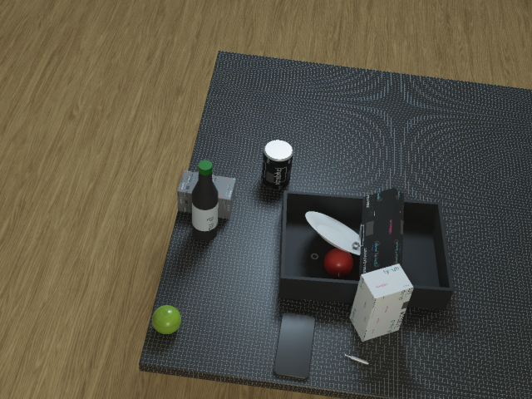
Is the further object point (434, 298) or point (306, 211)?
point (306, 211)

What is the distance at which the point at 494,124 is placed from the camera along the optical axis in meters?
2.17

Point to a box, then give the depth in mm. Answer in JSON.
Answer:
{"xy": [381, 230], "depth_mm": 1704}

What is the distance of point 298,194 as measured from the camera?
1.85 meters

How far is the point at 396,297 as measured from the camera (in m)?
1.58

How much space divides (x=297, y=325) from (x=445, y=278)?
1.160 ft

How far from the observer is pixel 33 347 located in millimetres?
2616

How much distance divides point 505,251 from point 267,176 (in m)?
0.61

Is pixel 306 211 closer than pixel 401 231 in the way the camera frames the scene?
No

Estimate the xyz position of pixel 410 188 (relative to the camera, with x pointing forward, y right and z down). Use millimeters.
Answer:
(1987, 372, -29)

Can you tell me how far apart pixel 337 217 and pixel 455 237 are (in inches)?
11.51

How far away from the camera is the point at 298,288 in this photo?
5.592 ft

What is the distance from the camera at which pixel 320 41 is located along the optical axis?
3.87 m

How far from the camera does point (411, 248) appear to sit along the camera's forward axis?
1.85 metres

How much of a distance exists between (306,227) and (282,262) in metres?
0.19

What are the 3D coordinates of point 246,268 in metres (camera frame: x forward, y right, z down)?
(1.781, -0.045, 0.161)

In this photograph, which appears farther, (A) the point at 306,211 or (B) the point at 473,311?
(A) the point at 306,211

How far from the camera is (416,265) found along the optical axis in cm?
181.6
